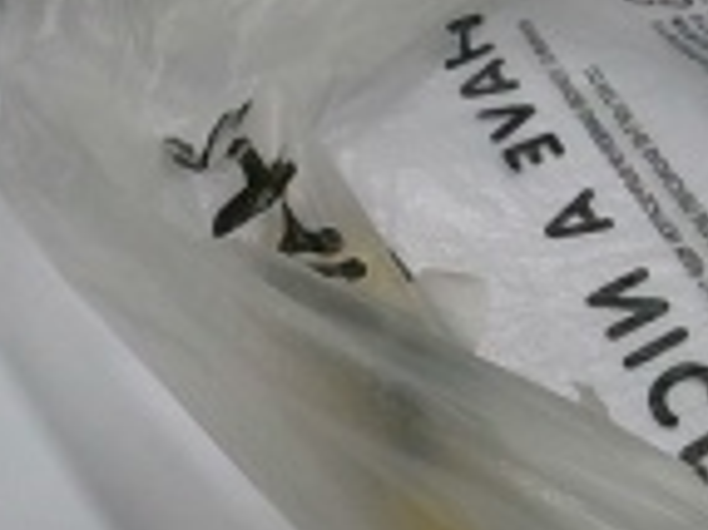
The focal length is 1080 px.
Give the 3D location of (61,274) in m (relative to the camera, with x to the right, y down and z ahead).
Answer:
(-0.063, 0.002, 0.228)

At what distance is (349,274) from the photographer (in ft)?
0.616

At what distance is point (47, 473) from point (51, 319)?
39 millimetres

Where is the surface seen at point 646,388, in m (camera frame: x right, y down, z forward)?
(0.053, 0.023, 0.198)

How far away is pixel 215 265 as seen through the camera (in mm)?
195

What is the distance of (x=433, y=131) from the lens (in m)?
0.254

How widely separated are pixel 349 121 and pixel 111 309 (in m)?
0.075

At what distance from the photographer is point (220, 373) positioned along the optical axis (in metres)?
0.196

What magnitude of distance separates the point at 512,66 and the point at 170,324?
114 millimetres

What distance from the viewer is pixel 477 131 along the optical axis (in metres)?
0.253

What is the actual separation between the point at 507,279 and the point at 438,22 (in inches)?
3.12

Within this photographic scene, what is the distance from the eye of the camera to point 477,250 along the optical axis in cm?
22.7

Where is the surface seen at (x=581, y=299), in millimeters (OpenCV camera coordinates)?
(44, 7, 215)

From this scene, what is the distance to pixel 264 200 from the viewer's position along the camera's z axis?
0.654 ft

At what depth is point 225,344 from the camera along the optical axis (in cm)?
19.4

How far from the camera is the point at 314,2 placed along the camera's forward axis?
0.254 metres
